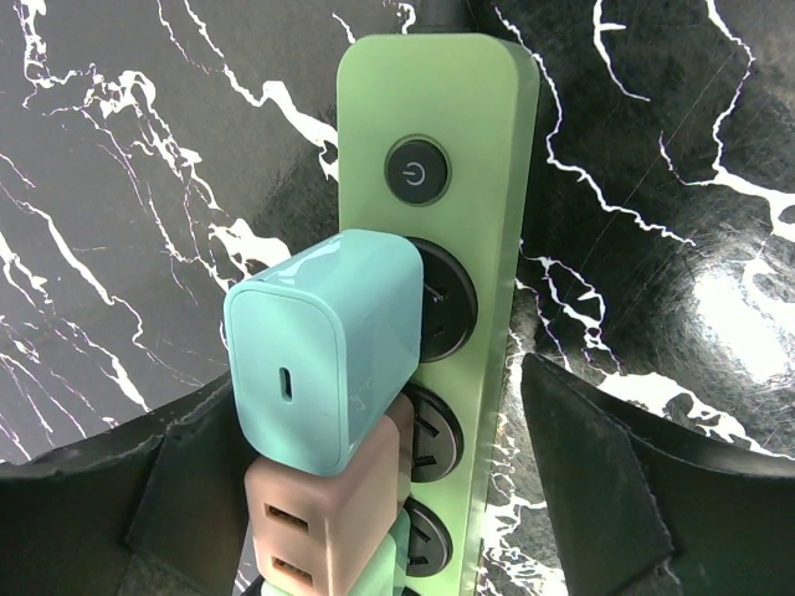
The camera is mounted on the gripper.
How long is a straight line from the fingertips to the teal plug at 324,325? Give it in cm. Leave out the unit.
6.3

how far is the round power button in front of gripper along the direction its pointing
Give it in cm. Leave out the unit.
2.0

Left or right: which way must the jaws travel to line up with the socket at 437,428?
right

